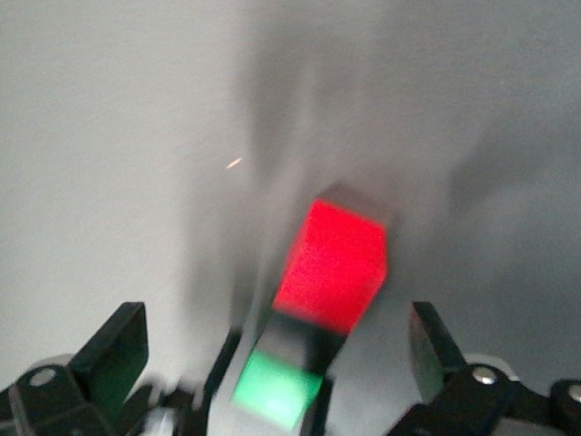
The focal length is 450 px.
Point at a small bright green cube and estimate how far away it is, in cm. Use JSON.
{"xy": [276, 390], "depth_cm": 19.1}
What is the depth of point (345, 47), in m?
0.173
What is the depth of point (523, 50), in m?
0.162
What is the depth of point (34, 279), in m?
0.251
